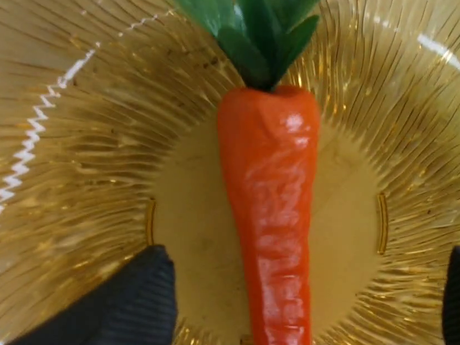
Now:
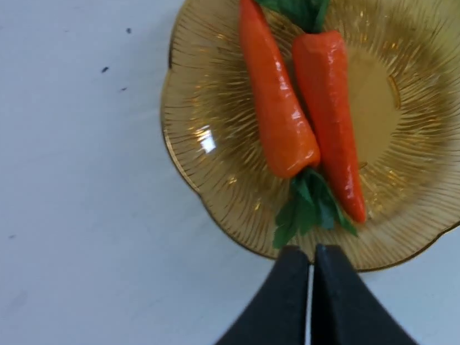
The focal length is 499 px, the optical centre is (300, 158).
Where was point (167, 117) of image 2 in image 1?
out of view
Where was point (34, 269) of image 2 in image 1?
out of view
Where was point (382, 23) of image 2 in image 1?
[390, 98]
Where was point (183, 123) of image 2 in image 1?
out of view
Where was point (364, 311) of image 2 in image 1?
on the gripper
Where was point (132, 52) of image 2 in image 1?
out of view
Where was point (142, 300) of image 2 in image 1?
out of view
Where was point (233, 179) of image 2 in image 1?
hidden
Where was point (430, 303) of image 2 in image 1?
out of view
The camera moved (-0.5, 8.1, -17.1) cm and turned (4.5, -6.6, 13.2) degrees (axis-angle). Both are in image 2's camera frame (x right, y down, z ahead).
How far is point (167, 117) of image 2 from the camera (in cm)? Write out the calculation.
Same point in image 1: out of view, so can't triangulate
Depth ≈ 34.1 cm
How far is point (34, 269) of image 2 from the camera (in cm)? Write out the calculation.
Same point in image 1: out of view, so can't triangulate
Depth ≈ 37.0 cm
